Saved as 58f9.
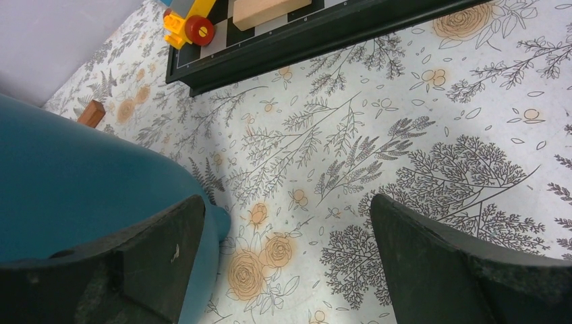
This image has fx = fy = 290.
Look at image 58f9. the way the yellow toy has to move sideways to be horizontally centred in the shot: right.
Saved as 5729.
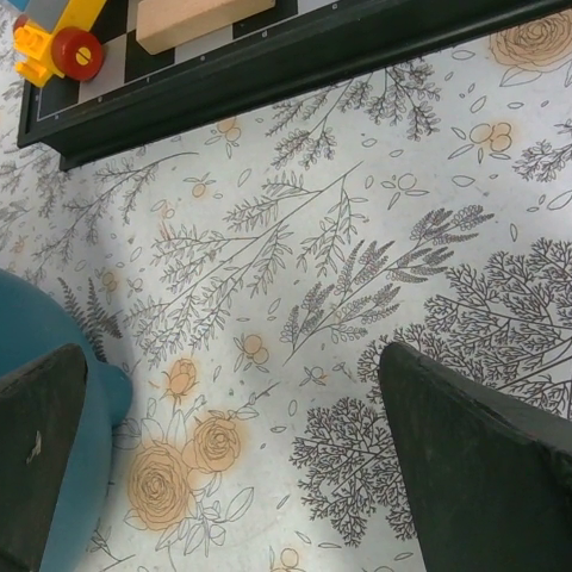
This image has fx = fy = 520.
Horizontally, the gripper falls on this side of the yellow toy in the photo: right
